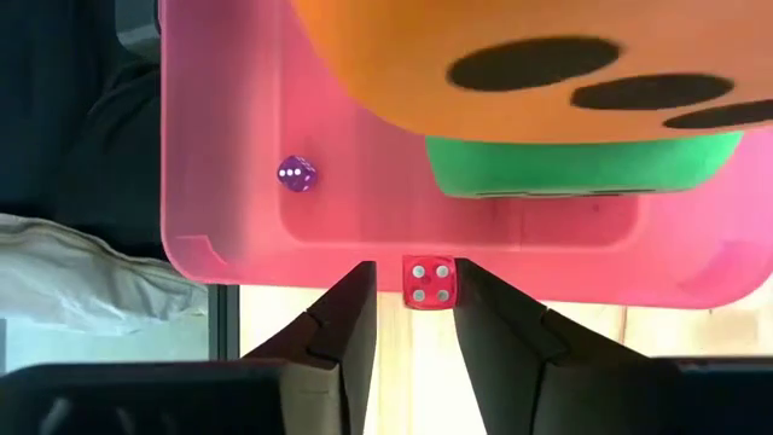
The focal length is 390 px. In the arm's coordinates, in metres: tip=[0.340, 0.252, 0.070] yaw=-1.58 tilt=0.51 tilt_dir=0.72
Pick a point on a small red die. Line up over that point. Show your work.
Small red die: pixel (428, 271)
Going straight down, the gripper lands at: (422, 282)
Error right in the picture ≈ 0.004 m
Error up in the picture ≈ 0.004 m
Picture right, in the arm's axes = (cos(yaw), sin(yaw)) = (cos(-1.58), sin(-1.58)) = (-0.009, -1.000)
Picture up, in the arm's axes = (-sin(yaw), cos(yaw)) = (1.000, -0.009)
Move = error right × picture right + error up × picture up = 0.004 × (-0.009, -1.000) + 0.004 × (1.000, -0.009) = (0.004, -0.004) m
Goal = tip + move = (0.340, 0.252) + (0.004, -0.004) = (0.344, 0.248) m
Length of the move = √(0.004² + (-0.004)²) = 0.006 m
Already lined up (within 0.02 m)? 0.006 < 0.02, so yes
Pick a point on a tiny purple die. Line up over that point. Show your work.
Tiny purple die: pixel (296, 173)
Going straight down, the gripper lands at: (422, 282)
Error right in the picture ≈ -0.076 m
Error up in the picture ≈ 0.040 m
Picture right, in the arm's axes = (cos(yaw), sin(yaw)) = (cos(-1.58), sin(-1.58)) = (-0.009, -1.000)
Picture up, in the arm's axes = (-sin(yaw), cos(yaw)) = (1.000, -0.009)
Move = error right × picture right + error up × picture up = -0.076 × (-0.009, -1.000) + 0.040 × (1.000, -0.009) = (0.041, 0.076) m
Goal = tip + move = (0.340, 0.252) + (0.041, 0.076) = (0.381, 0.328) m
Length of the move = √(0.041² + 0.076²) = 0.086 m
Already lined up (within 0.02 m)? 0.086 ≥ 0.02, so no
